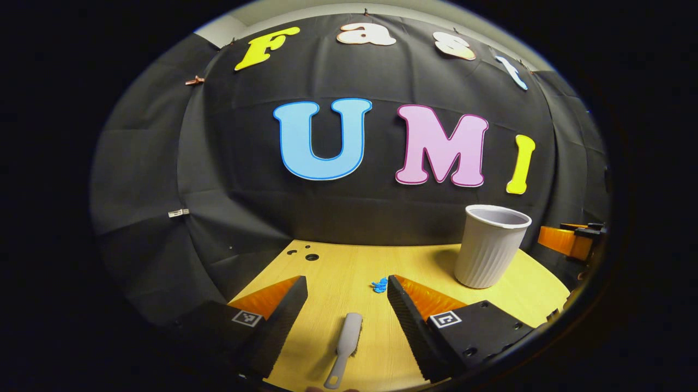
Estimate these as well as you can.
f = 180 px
The surface at column 242, row 276 is how far from the camera? Answer in a sentence.
Answer:
The estimated depth of the surface at column 242, row 276 from the camera is 23.6 inches.
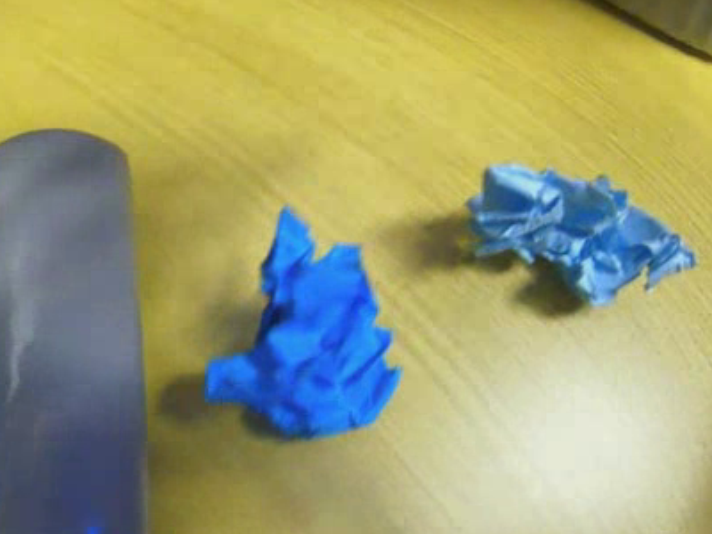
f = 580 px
The surface at column 280, row 253 is how far from the camera? Answer in a sentence.
Answer:
The estimated depth of the surface at column 280, row 253 from the camera is 5.7 inches.
